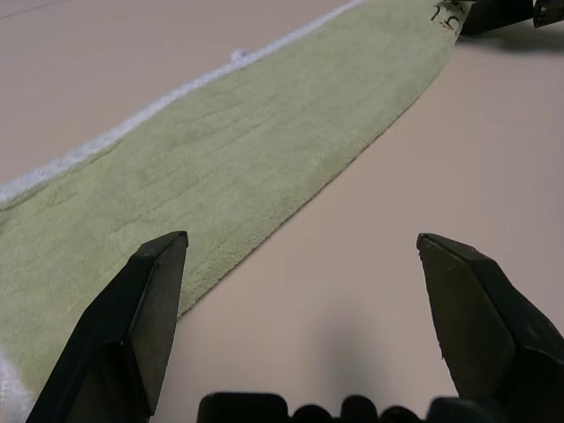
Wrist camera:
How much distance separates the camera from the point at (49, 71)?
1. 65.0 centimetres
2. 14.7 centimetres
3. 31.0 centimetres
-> 3. 31.0 centimetres
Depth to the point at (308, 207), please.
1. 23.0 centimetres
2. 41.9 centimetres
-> 1. 23.0 centimetres
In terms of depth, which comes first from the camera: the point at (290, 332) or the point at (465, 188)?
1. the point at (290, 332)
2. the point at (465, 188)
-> 1. the point at (290, 332)
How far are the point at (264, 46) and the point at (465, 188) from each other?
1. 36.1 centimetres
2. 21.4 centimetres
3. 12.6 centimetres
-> 2. 21.4 centimetres
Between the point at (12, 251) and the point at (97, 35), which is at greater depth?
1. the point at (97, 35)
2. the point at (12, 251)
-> 1. the point at (97, 35)
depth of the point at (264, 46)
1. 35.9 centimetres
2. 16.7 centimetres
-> 1. 35.9 centimetres
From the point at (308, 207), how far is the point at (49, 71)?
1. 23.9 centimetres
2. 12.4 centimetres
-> 1. 23.9 centimetres
